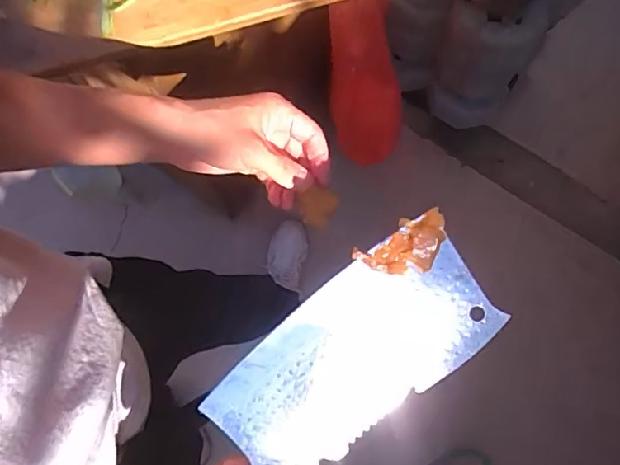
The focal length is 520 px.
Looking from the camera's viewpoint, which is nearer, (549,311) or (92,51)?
(92,51)

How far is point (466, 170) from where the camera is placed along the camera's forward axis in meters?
1.32

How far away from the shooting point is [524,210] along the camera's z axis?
1.29 meters

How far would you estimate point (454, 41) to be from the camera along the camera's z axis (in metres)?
1.09

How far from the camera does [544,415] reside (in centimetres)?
133.2

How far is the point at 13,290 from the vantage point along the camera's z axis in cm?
32.4

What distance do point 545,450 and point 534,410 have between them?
9.4 centimetres

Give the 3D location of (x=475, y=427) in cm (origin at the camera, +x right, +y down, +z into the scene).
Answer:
(43.3, 51.0, 139.2)

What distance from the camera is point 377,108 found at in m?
1.10

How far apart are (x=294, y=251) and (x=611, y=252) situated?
2.650 feet

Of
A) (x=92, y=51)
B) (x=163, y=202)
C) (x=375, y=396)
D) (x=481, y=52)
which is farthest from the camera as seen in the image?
(x=163, y=202)

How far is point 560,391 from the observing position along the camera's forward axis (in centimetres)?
132.5

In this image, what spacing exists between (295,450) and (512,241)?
1104 millimetres

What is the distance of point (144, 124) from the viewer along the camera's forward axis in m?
0.39

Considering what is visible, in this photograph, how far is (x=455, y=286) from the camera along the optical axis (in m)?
0.34

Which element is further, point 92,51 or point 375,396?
point 92,51

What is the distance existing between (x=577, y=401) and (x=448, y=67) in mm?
876

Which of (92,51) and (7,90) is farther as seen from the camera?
(92,51)

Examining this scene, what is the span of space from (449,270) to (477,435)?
1.21 m

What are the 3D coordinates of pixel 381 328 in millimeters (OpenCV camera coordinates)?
(45, 60, 329)

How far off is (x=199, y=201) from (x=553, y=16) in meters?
0.92

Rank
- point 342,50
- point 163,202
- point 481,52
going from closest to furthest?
point 342,50 < point 481,52 < point 163,202

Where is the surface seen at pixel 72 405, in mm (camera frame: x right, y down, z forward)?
(-152, 110, 343)
